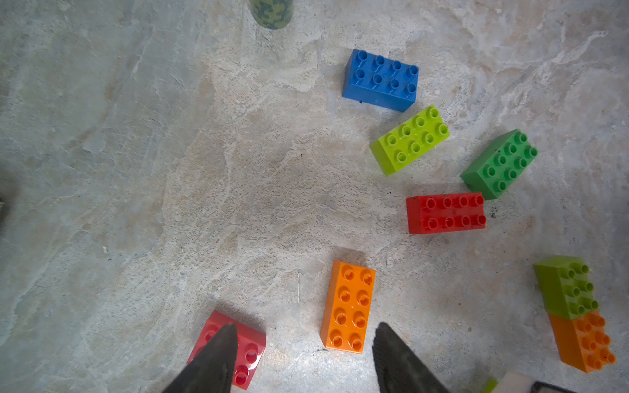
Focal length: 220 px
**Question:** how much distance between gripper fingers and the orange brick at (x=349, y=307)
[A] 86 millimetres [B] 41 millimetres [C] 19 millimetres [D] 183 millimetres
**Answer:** [A]

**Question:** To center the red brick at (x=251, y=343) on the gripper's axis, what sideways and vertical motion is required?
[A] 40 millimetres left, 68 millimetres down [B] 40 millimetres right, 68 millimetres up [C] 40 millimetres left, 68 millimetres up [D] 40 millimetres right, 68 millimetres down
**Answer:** [A]

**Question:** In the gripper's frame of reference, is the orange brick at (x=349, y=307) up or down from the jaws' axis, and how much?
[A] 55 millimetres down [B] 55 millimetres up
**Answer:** [A]

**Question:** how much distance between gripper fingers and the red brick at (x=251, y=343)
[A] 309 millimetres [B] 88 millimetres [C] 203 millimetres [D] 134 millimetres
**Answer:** [B]

